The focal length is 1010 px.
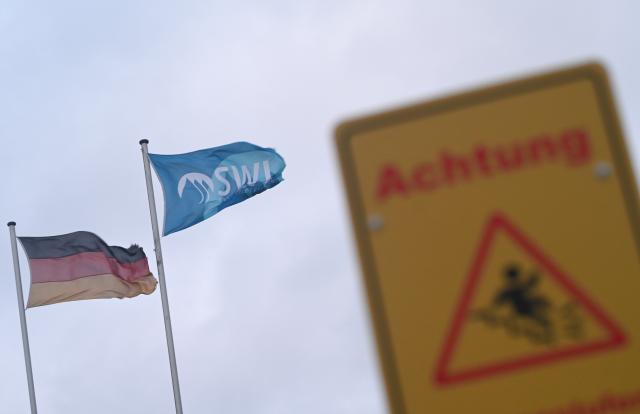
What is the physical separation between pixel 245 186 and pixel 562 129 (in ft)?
52.1

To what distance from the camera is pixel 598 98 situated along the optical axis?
8.71 ft

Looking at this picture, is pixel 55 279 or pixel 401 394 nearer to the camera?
pixel 401 394

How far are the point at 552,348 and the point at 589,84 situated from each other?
0.70 m

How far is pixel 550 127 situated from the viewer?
2633 mm

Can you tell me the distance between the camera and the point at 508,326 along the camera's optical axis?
2.53 meters

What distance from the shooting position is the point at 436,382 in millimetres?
2535

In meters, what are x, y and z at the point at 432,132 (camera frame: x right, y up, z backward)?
(0.29, 0.19, -2.64)

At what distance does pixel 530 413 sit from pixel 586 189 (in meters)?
0.59

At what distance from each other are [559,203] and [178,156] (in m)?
16.3

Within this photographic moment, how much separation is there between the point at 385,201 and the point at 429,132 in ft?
0.71

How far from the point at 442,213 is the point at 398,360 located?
1.29 feet

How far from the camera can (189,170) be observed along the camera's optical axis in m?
18.2

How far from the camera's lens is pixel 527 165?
8.54 feet

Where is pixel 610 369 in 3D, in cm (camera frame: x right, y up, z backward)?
(73, -41, -253)

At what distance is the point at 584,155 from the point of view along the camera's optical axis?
2607 mm

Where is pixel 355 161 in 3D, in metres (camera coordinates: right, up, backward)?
(0.09, 0.12, -2.66)

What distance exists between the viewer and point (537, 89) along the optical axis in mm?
2639

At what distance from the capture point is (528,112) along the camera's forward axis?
2645mm

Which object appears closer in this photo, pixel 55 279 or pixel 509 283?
pixel 509 283
